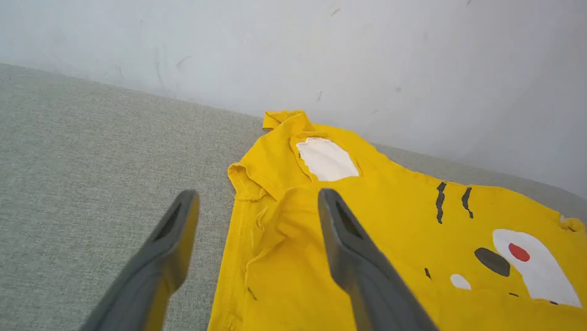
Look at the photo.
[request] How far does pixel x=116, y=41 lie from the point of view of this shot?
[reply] 427 millimeters
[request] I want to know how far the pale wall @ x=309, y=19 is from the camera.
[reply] 433 millimeters
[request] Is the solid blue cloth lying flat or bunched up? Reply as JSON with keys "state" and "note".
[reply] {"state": "partly folded and wrinkled", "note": "the cloth is yellow with printed shapes, not solid blue"}
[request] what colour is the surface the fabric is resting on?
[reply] Grey
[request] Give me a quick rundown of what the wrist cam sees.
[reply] A yellow cloth item with white, black and red printed shapes lies wrinkled and partly folded on a grey textured surface. A plain pale wall runs along the back. Two blurry dark gripper fingers with yellowish inner edges poke in from the bottom.
